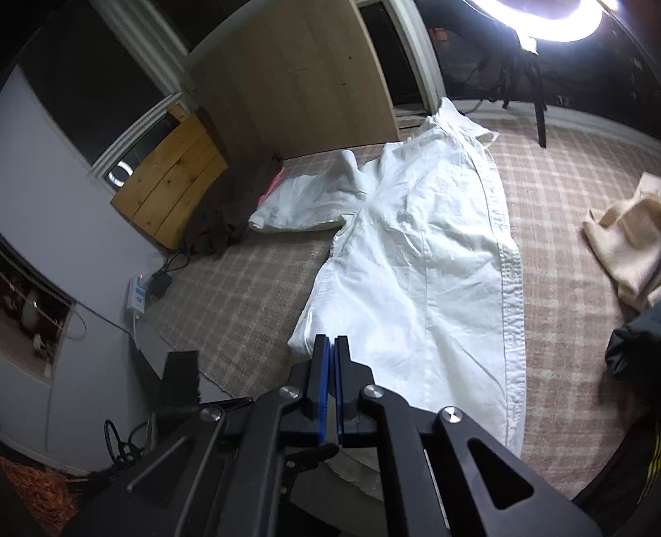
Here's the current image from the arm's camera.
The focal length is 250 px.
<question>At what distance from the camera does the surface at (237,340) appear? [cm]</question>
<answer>36.9 cm</answer>
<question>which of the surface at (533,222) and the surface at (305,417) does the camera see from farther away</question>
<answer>the surface at (533,222)</answer>
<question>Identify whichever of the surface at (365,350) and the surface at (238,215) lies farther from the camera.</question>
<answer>the surface at (238,215)</answer>
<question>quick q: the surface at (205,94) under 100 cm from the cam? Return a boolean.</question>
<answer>true</answer>
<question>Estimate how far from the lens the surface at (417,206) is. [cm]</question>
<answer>33.0 cm</answer>
